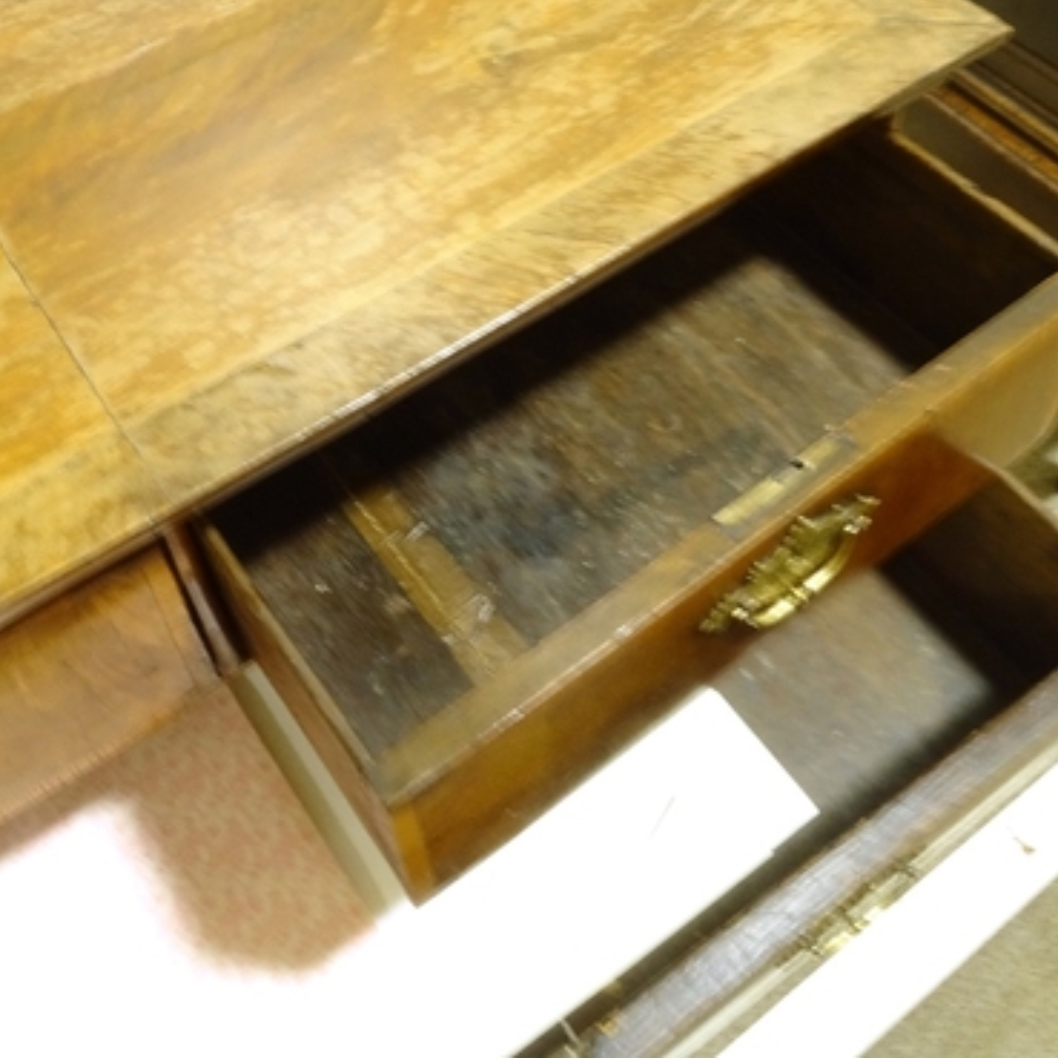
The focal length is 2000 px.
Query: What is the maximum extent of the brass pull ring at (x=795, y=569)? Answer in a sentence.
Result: Based on the photo, the length of the brass pull ring at (x=795, y=569) is estimated at 3.7 in.
